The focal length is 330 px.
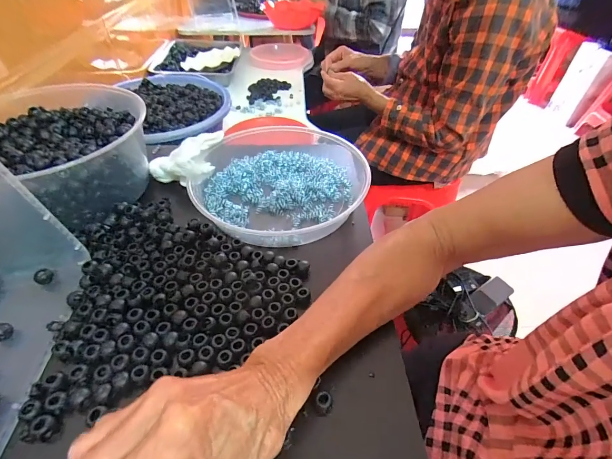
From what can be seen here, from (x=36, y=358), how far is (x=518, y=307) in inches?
35.75

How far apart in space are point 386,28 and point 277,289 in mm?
1291

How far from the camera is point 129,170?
1.335 feet

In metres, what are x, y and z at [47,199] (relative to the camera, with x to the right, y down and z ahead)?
(-0.271, -0.032, 0.342)

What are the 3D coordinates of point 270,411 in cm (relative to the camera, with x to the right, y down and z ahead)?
(-2.1, 11.0, 19.9)

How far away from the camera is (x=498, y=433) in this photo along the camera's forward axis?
0.971 ft

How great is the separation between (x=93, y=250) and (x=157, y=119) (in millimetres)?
319

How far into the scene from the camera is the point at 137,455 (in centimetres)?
15.6

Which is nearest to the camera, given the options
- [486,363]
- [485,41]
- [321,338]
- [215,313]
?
[321,338]

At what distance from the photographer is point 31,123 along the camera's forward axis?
421mm

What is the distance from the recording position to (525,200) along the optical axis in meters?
0.255

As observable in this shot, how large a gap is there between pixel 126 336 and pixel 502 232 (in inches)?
13.07

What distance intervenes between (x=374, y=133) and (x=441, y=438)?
72.8cm

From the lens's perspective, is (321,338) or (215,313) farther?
(215,313)

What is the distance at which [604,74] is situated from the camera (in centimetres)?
197.4

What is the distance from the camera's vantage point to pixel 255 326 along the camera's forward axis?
0.975ft

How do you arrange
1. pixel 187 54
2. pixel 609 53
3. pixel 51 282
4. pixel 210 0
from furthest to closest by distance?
1. pixel 609 53
2. pixel 210 0
3. pixel 187 54
4. pixel 51 282

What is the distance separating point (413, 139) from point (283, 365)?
2.400 ft

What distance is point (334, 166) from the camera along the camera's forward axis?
0.480 m

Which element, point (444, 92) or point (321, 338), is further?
point (444, 92)

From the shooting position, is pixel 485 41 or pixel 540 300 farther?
pixel 540 300

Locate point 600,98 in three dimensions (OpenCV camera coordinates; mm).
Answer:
(1846, -823, 2036)

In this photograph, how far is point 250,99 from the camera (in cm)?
90.4
